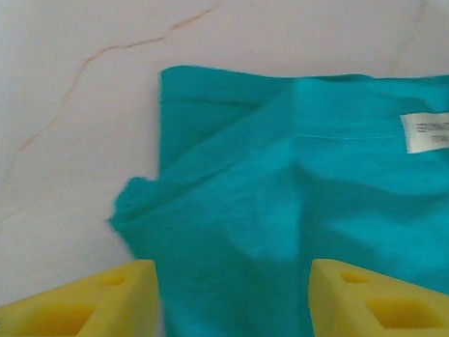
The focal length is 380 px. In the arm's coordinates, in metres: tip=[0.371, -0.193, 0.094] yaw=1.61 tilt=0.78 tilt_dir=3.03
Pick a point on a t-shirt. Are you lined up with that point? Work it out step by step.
T-shirt: pixel (333, 196)
Spot straight below the gripper: (220, 275)
Error right in the image ≈ 0.048 m
Error up in the image ≈ 0.029 m
Image right, in the arm's axes = (cos(yaw), sin(yaw)) = (cos(1.61), sin(1.61)) = (-0.039, 0.999)
Image up, in the arm's axes = (-sin(yaw), cos(yaw)) = (-0.999, -0.039)
Move = error right · image right + error up · image up = 0.048 · (-0.039, 0.999) + 0.029 · (-0.999, -0.039) = (-0.031, 0.047) m
New position = tip + move = (0.371, -0.193) + (-0.031, 0.047) = (0.340, -0.146) m
Distance to move = √((-0.031)² + 0.047²) = 0.056 m
Lined up (within 0.02 m)? 0.056 ≥ 0.02, so no
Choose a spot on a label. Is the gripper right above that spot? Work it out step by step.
Label: pixel (437, 130)
Spot straight below the gripper: (220, 275)
Error right in the image ≈ 0.093 m
Error up in the image ≈ 0.056 m
Image right, in the arm's axes = (cos(yaw), sin(yaw)) = (cos(1.61), sin(1.61)) = (-0.039, 0.999)
Image up, in the arm's axes = (-sin(yaw), cos(yaw)) = (-0.999, -0.039)
Move = error right · image right + error up · image up = 0.093 · (-0.039, 0.999) + 0.056 · (-0.999, -0.039) = (-0.060, 0.091) m
New position = tip + move = (0.371, -0.193) + (-0.060, 0.091) = (0.311, -0.102) m
Distance to move = √((-0.060)² + 0.091²) = 0.109 m
Lined up (within 0.02 m)? 0.109 ≥ 0.02, so no
